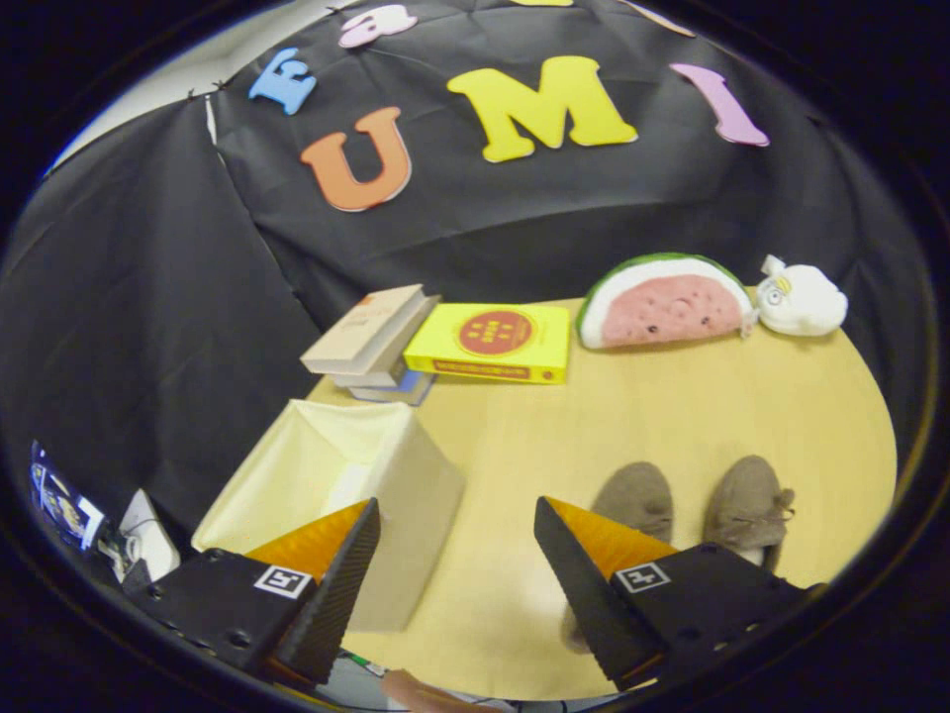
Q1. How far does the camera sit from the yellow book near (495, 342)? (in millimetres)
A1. That's 520 millimetres.

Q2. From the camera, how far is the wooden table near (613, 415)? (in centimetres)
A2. It's about 39.3 centimetres away.

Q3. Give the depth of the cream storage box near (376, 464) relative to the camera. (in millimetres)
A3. It's roughly 247 millimetres from the lens.

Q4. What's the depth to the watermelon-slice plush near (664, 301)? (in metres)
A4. The depth is 0.404 metres.

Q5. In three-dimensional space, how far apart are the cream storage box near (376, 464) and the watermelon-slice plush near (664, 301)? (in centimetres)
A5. My estimate is 45.4 centimetres.

